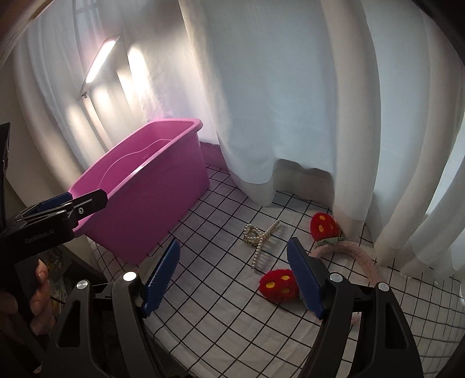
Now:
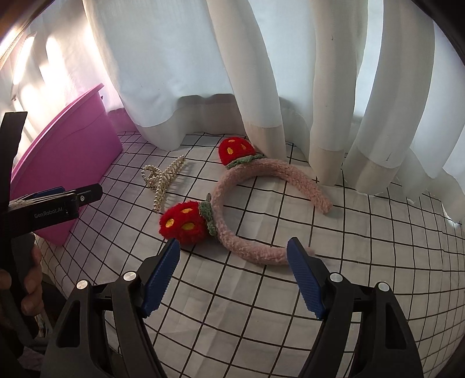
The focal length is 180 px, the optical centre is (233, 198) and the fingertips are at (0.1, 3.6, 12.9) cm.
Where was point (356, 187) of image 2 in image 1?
[400, 270]
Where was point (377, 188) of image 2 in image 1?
[415, 273]
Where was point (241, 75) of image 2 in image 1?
[353, 169]
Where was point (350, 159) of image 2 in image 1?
[403, 250]
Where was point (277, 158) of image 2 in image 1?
[353, 241]
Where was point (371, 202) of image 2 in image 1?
[407, 282]
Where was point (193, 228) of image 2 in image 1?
[288, 292]
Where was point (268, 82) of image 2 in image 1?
[371, 182]
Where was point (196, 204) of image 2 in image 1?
[292, 273]
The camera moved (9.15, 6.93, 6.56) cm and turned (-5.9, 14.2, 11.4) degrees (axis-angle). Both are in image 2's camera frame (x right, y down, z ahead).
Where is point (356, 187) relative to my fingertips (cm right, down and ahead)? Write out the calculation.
Same point in image 1: (400, 270)
Lens distortion: too large to triangulate
Depth by eye ~ 22.6 cm
Right of the camera ~ 18.7 cm
Down from the camera ~ -1.7 cm
Offset = (right, down, depth) - fingertips = (18.7, -1.7, 22.6) - (0.1, 3.6, 12.9) = (18.6, -5.3, 9.7) cm
Is that point where the fingertips would close? no
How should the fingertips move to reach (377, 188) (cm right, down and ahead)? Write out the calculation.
Same point in image 1: (415, 273)
Lens distortion: too large to triangulate
Depth by eye ~ 20.5 cm
Right of the camera ~ 21.7 cm
Down from the camera ~ -1.5 cm
Offset = (right, down, depth) - fingertips = (21.7, -1.5, 20.5) - (0.1, 3.6, 12.9) = (21.6, -5.1, 7.6) cm
Is that point where the fingertips would close? no
